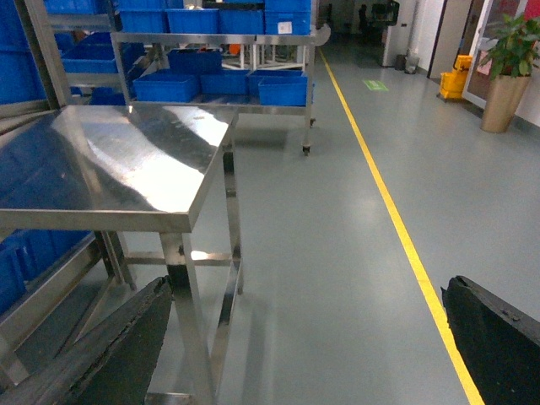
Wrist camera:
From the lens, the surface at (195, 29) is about 2.445 m away.
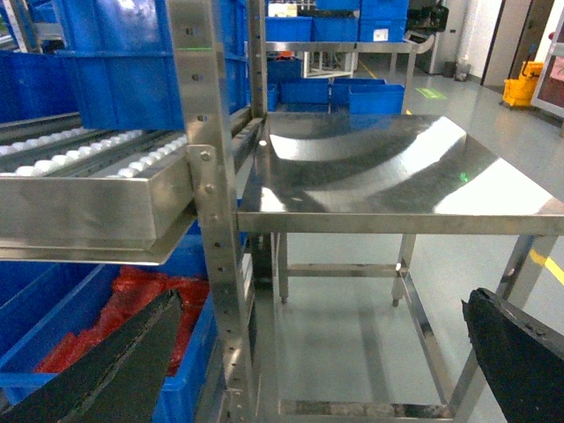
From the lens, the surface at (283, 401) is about 0.911 m away.
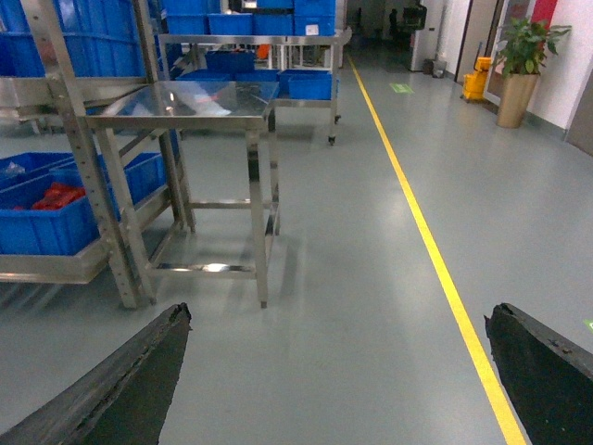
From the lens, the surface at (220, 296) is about 1.583 m away.
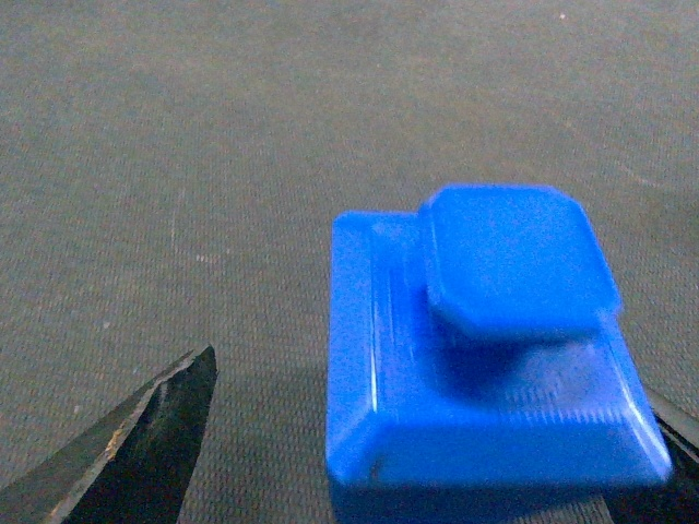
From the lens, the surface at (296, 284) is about 0.155 m away.
